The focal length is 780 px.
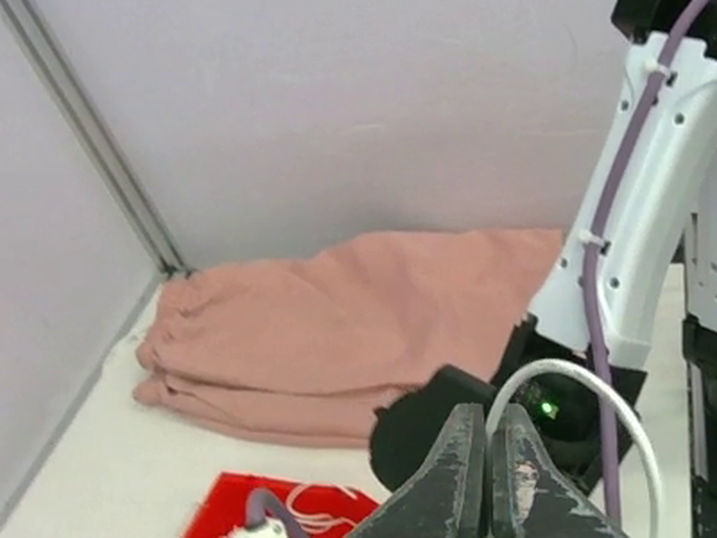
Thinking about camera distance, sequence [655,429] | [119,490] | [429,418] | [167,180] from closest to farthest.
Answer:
[429,418] < [655,429] < [119,490] < [167,180]

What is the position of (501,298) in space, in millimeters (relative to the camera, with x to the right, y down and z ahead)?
(170, 35, 907)

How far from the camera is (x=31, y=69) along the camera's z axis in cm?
100.0

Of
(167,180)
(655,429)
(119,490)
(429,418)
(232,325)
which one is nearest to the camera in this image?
(429,418)

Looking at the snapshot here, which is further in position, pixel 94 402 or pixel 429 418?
pixel 94 402

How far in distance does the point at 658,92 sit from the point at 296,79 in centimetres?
60.2

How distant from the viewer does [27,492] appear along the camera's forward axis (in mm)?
897

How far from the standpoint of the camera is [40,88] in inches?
39.72

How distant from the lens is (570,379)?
40.3 centimetres

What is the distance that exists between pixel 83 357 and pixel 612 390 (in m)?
0.808

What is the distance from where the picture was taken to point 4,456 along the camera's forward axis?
3.015ft

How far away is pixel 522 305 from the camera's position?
2.910ft

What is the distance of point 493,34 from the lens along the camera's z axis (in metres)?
0.835

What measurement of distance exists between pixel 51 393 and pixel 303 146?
423 mm

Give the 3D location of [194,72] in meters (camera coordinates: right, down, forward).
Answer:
(-0.187, -0.230, 0.978)

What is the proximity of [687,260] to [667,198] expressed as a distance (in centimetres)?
19.0

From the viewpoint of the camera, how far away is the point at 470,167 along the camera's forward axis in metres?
0.956

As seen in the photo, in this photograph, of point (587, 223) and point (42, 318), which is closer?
point (587, 223)

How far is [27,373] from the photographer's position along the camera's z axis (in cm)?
96.0

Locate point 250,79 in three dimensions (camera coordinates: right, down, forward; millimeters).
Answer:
(-121, -220, 961)

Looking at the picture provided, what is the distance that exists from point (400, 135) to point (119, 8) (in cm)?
34.1

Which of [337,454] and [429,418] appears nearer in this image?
[429,418]

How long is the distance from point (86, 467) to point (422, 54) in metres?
0.585
